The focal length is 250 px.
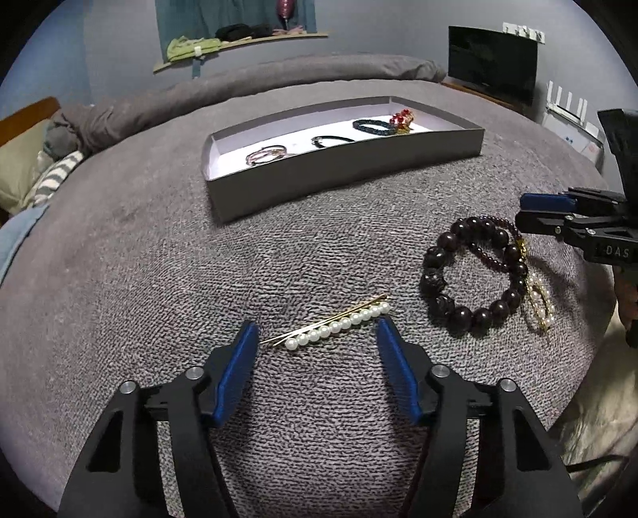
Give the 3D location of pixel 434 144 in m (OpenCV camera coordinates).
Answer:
(0.107, -0.112, 0.192)

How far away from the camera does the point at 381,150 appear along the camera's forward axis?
0.179 meters

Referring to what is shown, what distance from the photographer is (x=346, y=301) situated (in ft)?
0.406

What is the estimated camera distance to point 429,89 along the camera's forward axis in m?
0.620

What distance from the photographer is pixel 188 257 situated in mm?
148

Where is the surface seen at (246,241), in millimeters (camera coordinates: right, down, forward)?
(-46, -14, 152)

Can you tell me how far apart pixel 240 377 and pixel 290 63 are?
0.979m

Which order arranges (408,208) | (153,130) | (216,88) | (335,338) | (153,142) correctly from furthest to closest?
(216,88) > (153,130) > (153,142) > (408,208) > (335,338)

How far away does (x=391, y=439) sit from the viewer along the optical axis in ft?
0.283

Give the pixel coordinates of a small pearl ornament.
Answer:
[538, 299]

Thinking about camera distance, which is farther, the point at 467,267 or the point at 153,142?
the point at 153,142

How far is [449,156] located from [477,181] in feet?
0.143

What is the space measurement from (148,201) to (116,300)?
0.162 m

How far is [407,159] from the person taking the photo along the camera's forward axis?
195 mm

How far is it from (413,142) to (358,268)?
13.3cm

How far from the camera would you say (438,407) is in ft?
0.193

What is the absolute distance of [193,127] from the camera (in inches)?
18.17

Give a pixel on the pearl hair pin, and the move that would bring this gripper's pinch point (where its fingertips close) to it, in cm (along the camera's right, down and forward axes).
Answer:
[337,325], offset (0.9, -0.5, -1.4)

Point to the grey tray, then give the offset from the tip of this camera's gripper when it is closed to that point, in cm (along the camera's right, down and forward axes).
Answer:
(343, 175), offset (1.9, -10.3, 5.3)

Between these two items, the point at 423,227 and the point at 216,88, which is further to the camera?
the point at 216,88
